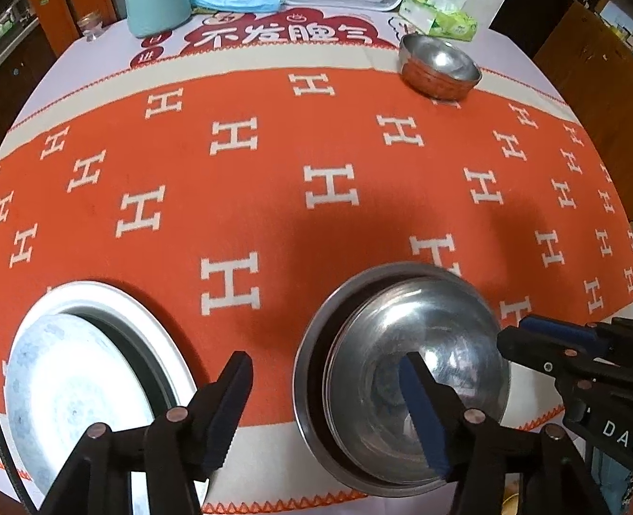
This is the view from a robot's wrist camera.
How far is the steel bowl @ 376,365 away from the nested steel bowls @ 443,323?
About 5 cm
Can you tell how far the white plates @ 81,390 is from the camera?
About 16 cm
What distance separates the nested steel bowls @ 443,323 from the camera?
About 16 cm
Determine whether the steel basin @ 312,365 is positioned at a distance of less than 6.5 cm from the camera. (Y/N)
N
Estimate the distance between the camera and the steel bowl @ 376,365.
About 15 cm
